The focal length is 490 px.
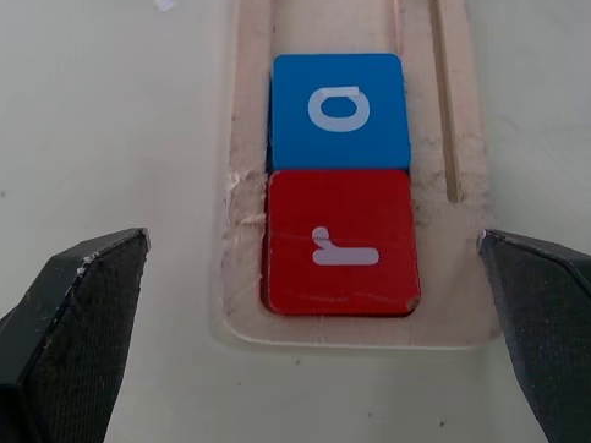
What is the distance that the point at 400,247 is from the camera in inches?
4.07

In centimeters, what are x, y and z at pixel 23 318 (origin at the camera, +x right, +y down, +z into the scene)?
(-3.8, 1.4, 6.5)

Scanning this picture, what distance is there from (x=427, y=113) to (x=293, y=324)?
6.1 cm

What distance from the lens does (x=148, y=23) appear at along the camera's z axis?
5.14 inches

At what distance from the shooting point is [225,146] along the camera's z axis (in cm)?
11.9

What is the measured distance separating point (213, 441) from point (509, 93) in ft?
0.36

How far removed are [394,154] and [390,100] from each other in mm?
14

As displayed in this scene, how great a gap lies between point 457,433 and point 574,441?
30 millimetres

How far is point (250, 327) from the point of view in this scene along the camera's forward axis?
0.10 metres

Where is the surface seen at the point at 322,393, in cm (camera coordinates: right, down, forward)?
(0.5, 3.6, 10.2)

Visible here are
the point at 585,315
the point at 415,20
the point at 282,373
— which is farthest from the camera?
the point at 415,20

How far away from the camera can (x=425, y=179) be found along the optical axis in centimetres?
11.4

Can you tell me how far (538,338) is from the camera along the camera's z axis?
8.3 centimetres

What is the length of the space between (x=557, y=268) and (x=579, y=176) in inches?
2.03

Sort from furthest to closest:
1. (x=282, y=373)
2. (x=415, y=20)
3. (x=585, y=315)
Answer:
(x=415, y=20) > (x=282, y=373) > (x=585, y=315)

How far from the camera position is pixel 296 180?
0.11 metres

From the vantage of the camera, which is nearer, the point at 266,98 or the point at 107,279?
the point at 107,279

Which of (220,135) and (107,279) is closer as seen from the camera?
(107,279)

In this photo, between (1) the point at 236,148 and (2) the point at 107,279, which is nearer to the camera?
(2) the point at 107,279

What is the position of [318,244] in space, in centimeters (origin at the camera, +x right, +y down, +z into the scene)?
(0.5, 0.5, 10.3)

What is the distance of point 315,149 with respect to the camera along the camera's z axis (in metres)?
0.11

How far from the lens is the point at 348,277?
10.1 cm

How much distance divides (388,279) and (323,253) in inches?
0.57
